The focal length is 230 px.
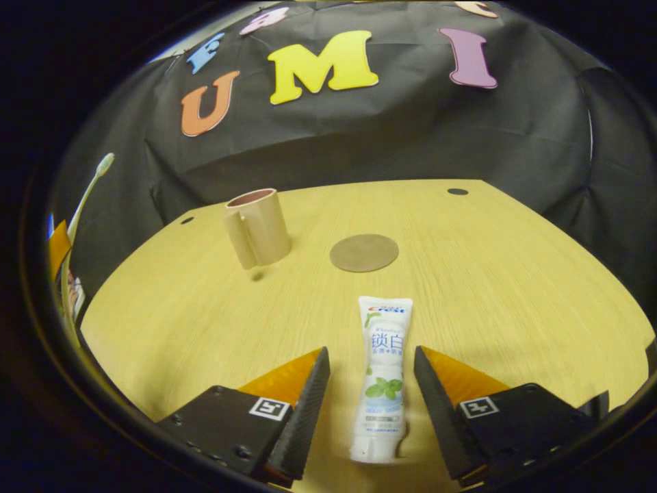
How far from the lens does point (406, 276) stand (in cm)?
22.3

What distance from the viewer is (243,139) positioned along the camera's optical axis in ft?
1.980

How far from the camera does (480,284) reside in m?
0.182

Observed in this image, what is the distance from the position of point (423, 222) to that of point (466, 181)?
33.2cm

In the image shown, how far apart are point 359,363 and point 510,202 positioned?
48.2cm

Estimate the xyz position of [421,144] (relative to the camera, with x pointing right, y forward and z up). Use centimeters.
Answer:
(24.4, 51.3, 32.9)

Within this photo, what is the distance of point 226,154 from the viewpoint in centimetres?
62.4

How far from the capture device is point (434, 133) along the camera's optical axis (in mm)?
480

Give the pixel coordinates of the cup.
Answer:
(256,226)

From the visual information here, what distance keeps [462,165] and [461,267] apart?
46.9 centimetres

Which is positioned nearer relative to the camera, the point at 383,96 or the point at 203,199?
the point at 383,96

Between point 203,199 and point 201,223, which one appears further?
point 203,199

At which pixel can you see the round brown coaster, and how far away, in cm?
(364,253), 28.0 cm

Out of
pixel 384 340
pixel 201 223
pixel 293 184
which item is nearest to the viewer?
pixel 384 340

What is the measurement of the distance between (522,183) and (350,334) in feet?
2.193

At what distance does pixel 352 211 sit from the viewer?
0.425 meters

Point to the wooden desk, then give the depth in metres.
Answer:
(516, 274), 0.178 metres

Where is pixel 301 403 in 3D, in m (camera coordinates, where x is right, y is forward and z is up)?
(-0.017, 0.074, -0.078)

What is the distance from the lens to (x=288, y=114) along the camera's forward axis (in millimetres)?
555

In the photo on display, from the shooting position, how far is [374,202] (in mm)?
451

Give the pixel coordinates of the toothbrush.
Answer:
(90, 188)
